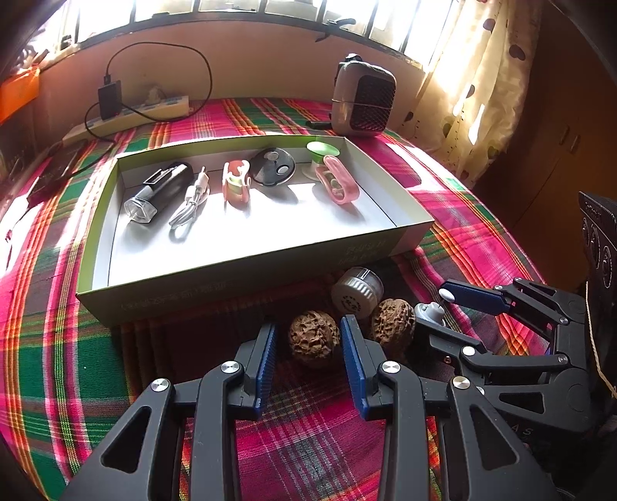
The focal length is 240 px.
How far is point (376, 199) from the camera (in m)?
0.227
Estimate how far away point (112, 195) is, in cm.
13.7
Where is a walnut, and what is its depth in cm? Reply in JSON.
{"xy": [314, 339], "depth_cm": 11.0}
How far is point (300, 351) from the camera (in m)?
0.110
